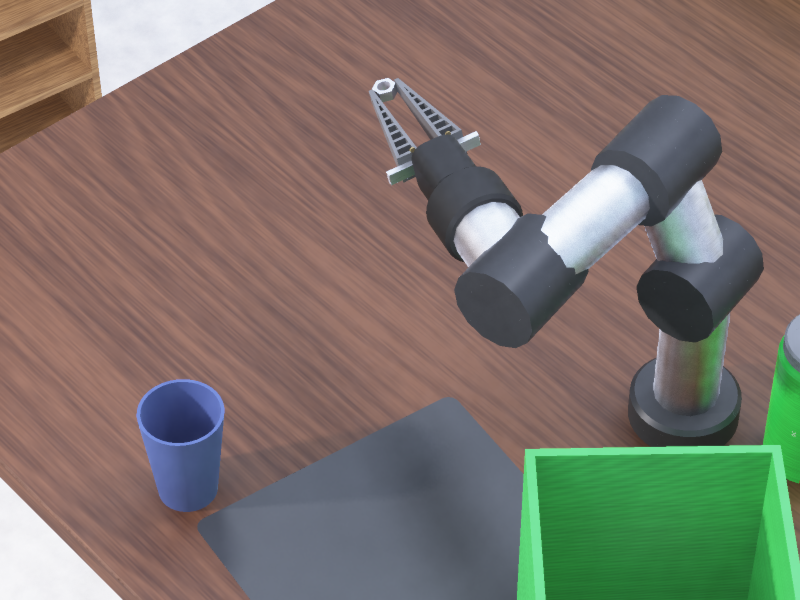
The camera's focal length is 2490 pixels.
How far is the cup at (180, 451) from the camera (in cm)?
224.3
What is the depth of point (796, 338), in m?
2.12
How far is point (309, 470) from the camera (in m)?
2.21
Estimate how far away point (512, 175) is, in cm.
247.3
